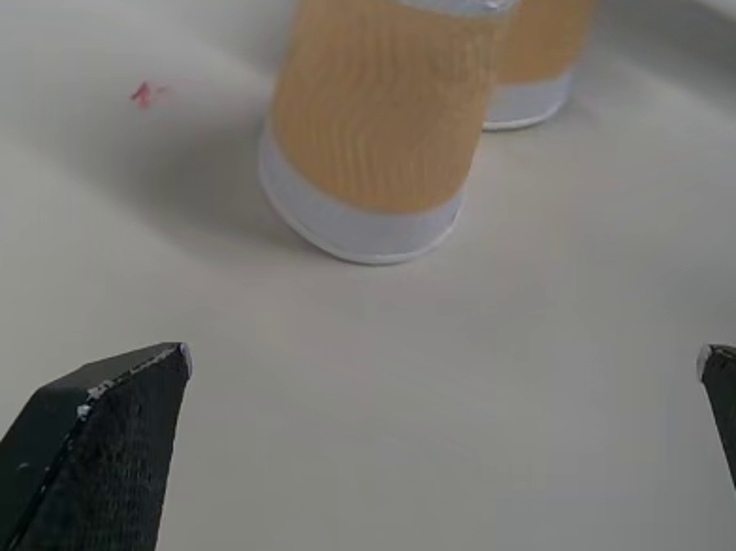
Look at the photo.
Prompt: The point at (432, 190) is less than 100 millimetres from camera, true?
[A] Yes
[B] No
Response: [B] No

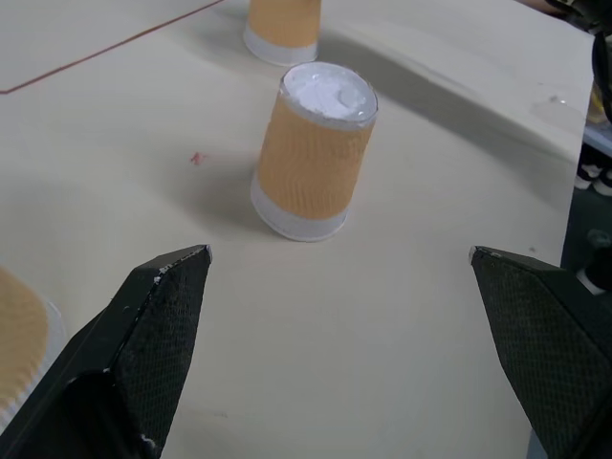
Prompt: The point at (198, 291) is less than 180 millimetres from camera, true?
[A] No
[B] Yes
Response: [B] Yes

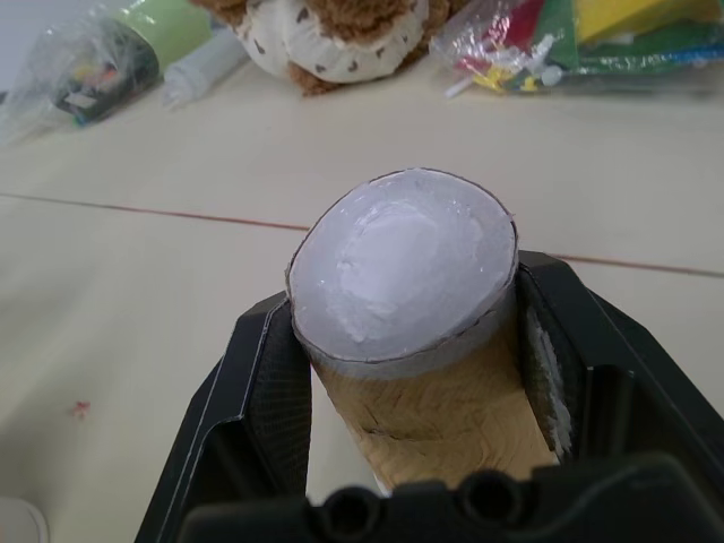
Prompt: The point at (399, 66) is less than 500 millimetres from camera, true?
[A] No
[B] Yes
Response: [B] Yes

